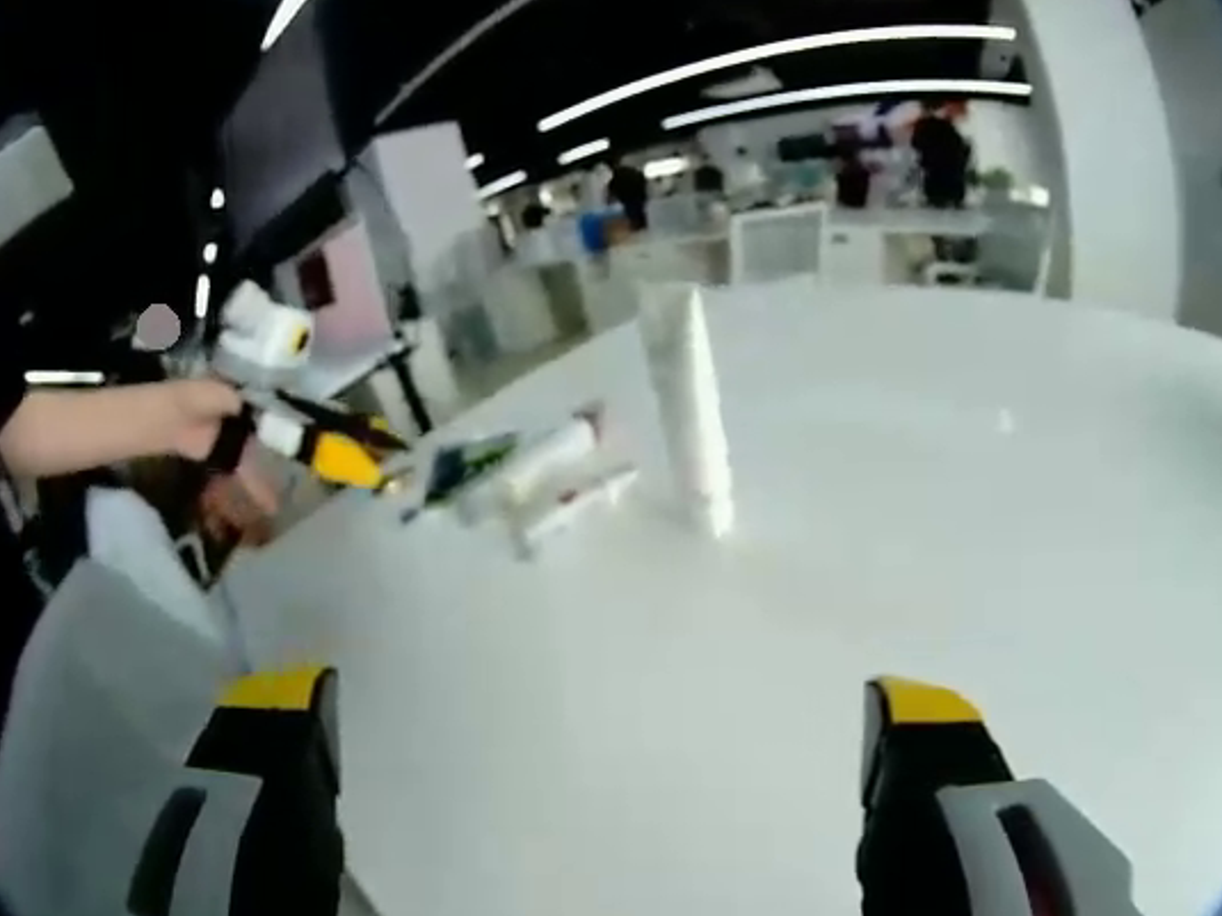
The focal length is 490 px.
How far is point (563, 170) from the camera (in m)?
4.982
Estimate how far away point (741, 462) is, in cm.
43.4
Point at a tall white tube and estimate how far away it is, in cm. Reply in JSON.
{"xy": [670, 309], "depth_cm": 28.9}
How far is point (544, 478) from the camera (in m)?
0.474
